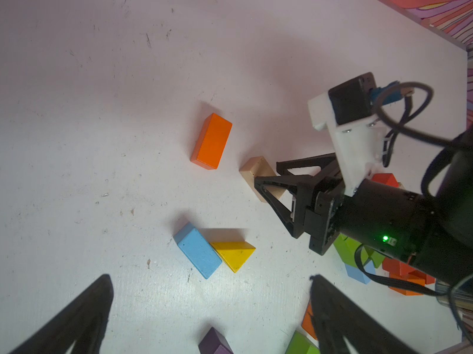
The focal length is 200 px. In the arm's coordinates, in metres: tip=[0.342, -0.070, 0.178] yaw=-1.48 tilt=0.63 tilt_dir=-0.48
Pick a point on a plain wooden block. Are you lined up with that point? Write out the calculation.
Plain wooden block: pixel (255, 171)
Spot straight below the gripper: (161, 223)
Gap right in the image ≈ 0.119 m
Gap up in the image ≈ 0.060 m
Image right, in the arm's axes = (cos(yaw), sin(yaw)) = (cos(-1.48), sin(-1.48)) = (0.091, -0.996)
Image up, in the arm's axes = (-sin(yaw), cos(yaw)) = (0.996, 0.091)
Move = gap right · image right + gap up · image up = 0.119 · (0.091, -0.996) + 0.060 · (0.996, 0.091) = (0.071, -0.113) m
Goal = tip + move = (0.342, -0.070) + (0.071, -0.113) = (0.413, -0.183) m
Length of the move = √(0.071² + (-0.113)²) = 0.133 m
Lined up (within 0.02 m)? 0.133 ≥ 0.02, so no
